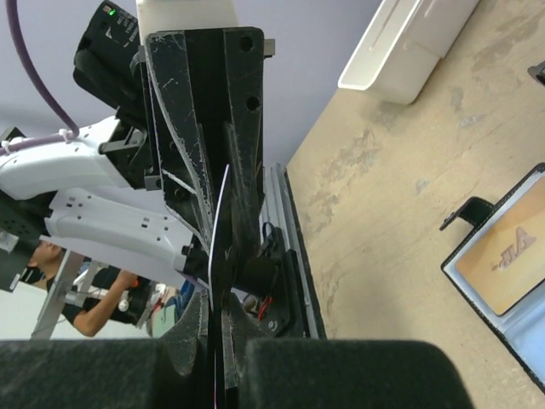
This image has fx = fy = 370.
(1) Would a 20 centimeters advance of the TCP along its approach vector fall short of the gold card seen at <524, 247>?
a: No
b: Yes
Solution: a: No
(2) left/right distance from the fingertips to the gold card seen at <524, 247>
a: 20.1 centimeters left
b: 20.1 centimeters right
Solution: b: 20.1 centimeters right
